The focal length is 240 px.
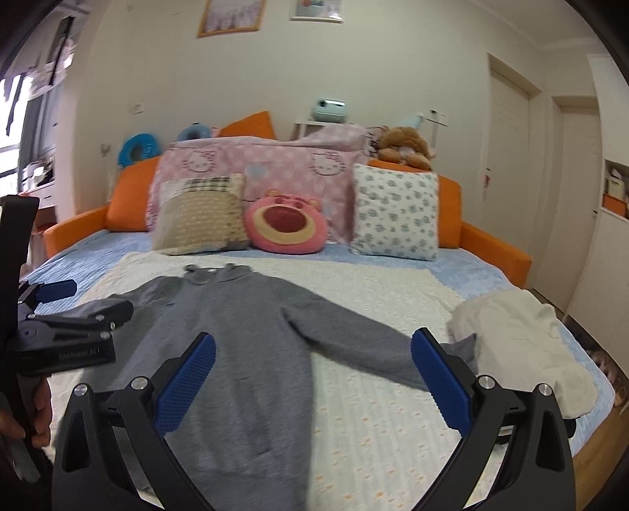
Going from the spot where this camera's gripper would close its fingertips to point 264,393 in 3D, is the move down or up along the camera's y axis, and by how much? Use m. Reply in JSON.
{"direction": "down", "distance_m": 0.174}

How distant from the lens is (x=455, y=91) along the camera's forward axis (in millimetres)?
1065

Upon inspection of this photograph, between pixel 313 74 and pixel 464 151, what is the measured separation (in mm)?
1037

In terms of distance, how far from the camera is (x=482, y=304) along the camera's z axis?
1.321ft

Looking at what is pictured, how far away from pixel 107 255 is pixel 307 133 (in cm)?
110.1

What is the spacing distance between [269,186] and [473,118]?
54.68 inches

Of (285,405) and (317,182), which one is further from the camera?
(317,182)

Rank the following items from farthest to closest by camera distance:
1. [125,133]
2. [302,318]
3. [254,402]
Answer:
[125,133], [302,318], [254,402]

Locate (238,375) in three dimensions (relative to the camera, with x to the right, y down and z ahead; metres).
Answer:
(-0.131, 0.194, 0.371)

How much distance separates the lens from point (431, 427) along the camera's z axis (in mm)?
300

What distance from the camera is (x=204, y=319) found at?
0.487 m

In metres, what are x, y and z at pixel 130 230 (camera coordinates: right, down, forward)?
(-0.968, -0.166, 1.002)

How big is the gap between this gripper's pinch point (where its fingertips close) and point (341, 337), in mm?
373

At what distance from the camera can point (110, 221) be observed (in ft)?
3.112

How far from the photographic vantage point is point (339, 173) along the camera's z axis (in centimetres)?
105.1

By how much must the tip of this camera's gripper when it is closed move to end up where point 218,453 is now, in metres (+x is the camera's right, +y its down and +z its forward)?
(-0.130, 0.218, 0.102)

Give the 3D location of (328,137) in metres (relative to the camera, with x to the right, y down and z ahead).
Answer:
(0.063, -0.590, 1.047)

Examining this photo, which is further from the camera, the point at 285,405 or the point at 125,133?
the point at 125,133

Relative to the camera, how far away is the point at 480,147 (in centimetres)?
121.8

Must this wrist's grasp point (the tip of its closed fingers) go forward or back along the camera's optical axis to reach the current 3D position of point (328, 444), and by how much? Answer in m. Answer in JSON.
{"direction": "forward", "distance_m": 0.147}

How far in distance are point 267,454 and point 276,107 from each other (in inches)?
55.29

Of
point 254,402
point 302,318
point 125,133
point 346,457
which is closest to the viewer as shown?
point 346,457

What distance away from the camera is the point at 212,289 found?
1.994 feet

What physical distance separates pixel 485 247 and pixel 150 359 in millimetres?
1283

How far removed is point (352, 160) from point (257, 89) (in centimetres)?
67.7

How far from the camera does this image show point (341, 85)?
107.3 cm

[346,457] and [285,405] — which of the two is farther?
[285,405]
